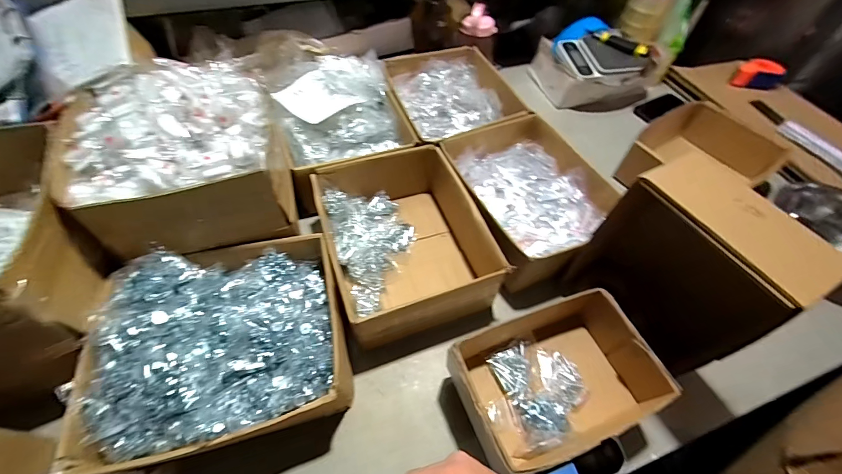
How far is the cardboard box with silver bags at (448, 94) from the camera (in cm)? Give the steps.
Opposite edges: (383, 62), (530, 111)
Real size ≈ 39.1 cm
Size in pixels = sqrt((530 - 383)^2 + (111 - 62)^2) = 155 px
Focal length ≈ 360 px
Depth = focal length * real size / size in pixels = 360 * 39.1 / 155 = 90.8 cm
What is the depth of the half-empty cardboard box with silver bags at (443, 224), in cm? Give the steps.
Opposite edges: (379, 155), (436, 327)
Real size ≈ 33.4 cm
Size in pixels = sqrt((436 - 379)^2 + (327 - 155)^2) = 181 px
Depth = focal length * real size / size in pixels = 360 * 33.4 / 181 = 66.4 cm
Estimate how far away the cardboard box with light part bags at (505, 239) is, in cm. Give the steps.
Opposite edges: (483, 126), (552, 276)
Real size ≈ 33.2 cm
Size in pixels = sqrt((552 - 483)^2 + (276 - 126)^2) = 165 px
Depth = focal length * real size / size in pixels = 360 * 33.2 / 165 = 72.4 cm
